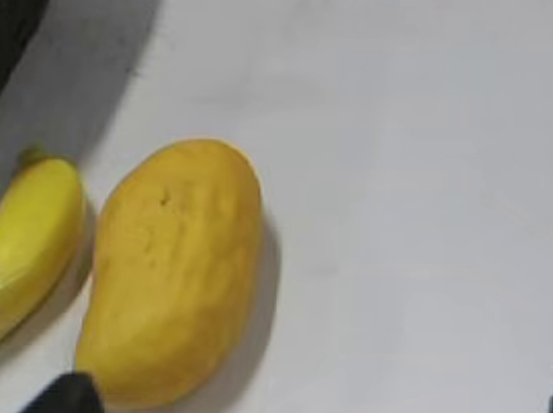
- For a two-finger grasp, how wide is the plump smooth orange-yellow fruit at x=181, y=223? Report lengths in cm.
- around 5.8cm
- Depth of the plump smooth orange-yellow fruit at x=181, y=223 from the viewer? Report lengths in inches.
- around 14.3in
